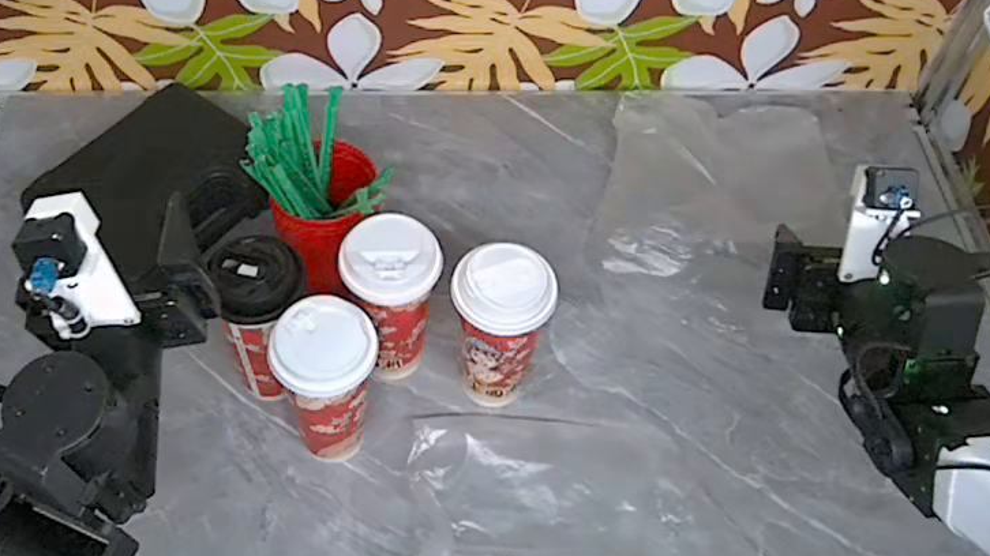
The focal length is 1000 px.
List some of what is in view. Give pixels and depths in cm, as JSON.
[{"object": "red straw holder cup", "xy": [349, 166], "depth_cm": 98.1}, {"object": "green wrapped straws bundle", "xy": [296, 166], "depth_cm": 97.0}, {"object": "black lid red cup", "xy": [248, 278], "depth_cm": 84.9}]
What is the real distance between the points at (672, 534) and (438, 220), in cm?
40.8
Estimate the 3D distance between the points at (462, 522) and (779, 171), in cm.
53.8
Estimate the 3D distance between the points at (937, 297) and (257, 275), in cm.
51.1
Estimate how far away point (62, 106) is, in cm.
123.1
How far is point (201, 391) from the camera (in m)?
0.985
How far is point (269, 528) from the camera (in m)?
0.899
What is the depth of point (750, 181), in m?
1.091
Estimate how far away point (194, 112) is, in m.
1.143
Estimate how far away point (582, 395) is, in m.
0.982
